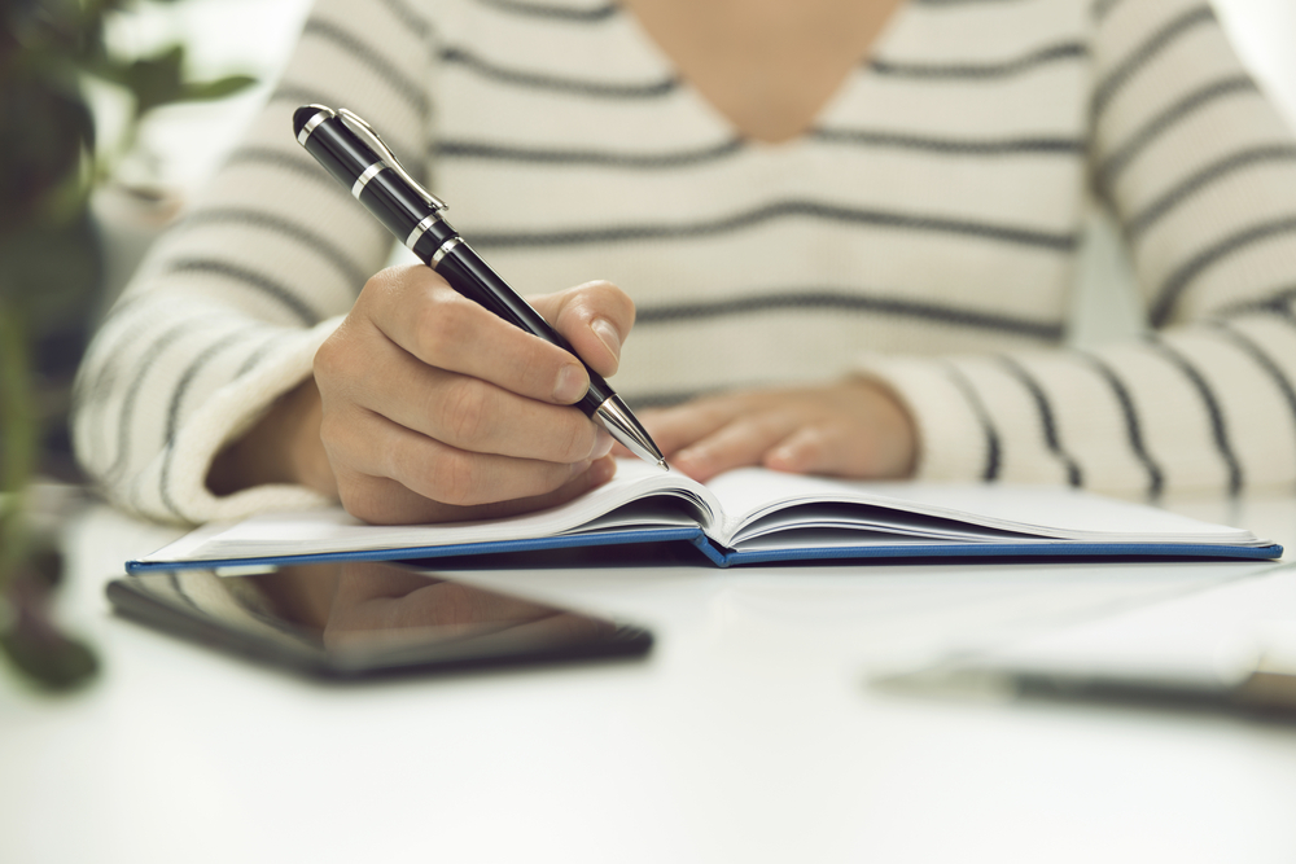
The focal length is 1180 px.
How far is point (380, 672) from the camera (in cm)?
22.3
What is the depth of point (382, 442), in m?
0.30
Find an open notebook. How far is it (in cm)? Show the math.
Position in the image: (749, 522)
Edge pixels: (127, 569), (1278, 545)
Span in the image = √((1278 - 127)² + (569 - 545)²) = 1151 px
Real span ≈ 29.2 cm
Depth = focal length × real span / span in the image = 1180 × 29.2 / 1151 = 29.9 cm
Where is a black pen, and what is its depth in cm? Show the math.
Position in the image: (443, 245)
Edge pixels: (303, 105), (664, 463)
Span in the image = √((664 - 303)² + (463 - 105)²) = 508 px
Real span ≈ 12.9 cm
Depth = focal length × real span / span in the image = 1180 × 12.9 / 508 = 30.0 cm
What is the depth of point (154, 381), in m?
0.40
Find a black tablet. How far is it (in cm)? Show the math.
Position in the image: (368, 621)
Edge pixels: (108, 597), (648, 640)
Span in the image = √((648 - 108)² + (640 - 597)²) = 542 px
Real span ≈ 11.4 cm
Depth = focal length × real span / span in the image = 1180 × 11.4 / 542 = 24.8 cm
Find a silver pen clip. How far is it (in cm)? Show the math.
Position in the image: (388, 156)
Edge pixels: (340, 108), (441, 209)
Span in the image = √((441 - 340)² + (209 - 108)²) = 143 px
Real span ≈ 3.7 cm
Depth = focal length × real span / span in the image = 1180 × 3.7 / 143 = 30.5 cm
